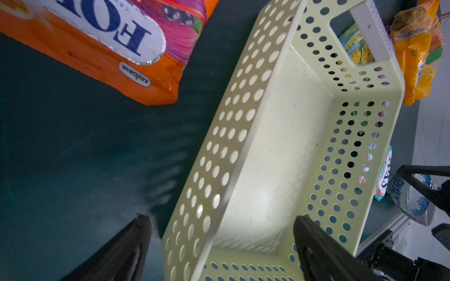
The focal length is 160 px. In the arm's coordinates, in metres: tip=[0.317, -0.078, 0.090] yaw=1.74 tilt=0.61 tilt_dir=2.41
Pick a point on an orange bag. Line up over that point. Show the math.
Orange bag: pixel (127, 43)
Going straight down, the gripper lands at: (203, 201)
Gap right in the picture ≈ -0.045 m
Gap up in the picture ≈ 0.110 m
Picture right, in the arm's axes = (cos(yaw), sin(yaw)) = (cos(1.74), sin(1.74)) = (-0.168, 0.986)
Picture up, in the arm's axes = (-sin(yaw), cos(yaw)) = (-0.986, -0.168)
Move = gap right × picture right + gap up × picture up = -0.045 × (-0.168, 0.986) + 0.110 × (-0.986, -0.168) = (-0.101, -0.063) m
New position = tip + move = (0.317, -0.078) + (-0.101, -0.063) = (0.216, -0.141) m
Distance to move = √((-0.101)² + (-0.063)²) = 0.119 m
Lined up already (within 0.02 m)? 0.119 ≥ 0.02, so no
